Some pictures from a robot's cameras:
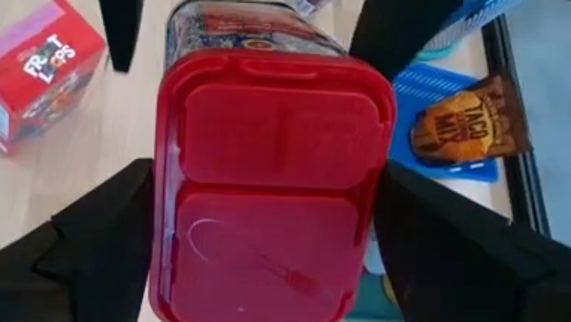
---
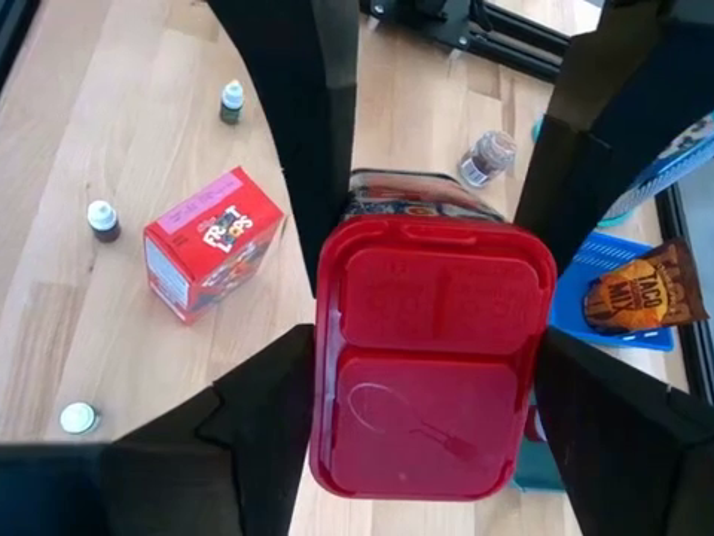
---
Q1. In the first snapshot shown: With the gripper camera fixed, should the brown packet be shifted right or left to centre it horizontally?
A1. left

